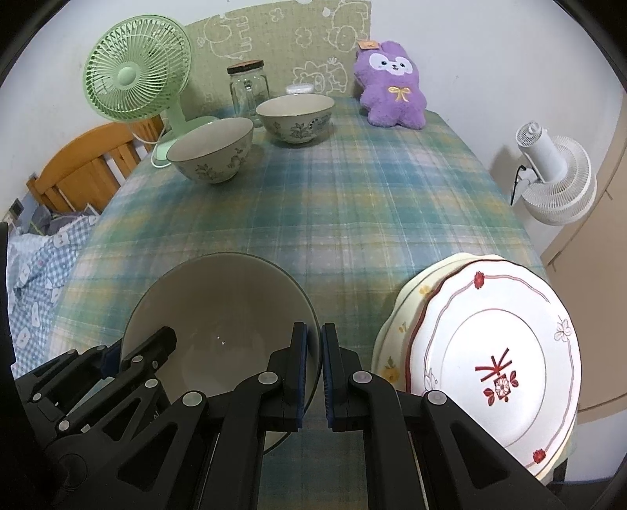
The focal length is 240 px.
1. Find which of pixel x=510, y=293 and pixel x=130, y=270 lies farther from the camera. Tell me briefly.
Probably pixel x=130, y=270.
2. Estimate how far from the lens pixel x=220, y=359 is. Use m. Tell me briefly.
Maybe 0.159 metres.
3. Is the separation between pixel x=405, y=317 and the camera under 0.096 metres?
No.
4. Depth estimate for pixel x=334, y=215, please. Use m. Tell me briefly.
0.262 metres or so.
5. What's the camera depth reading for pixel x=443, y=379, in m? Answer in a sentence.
Pixel x=443, y=379 sits about 0.134 metres away.
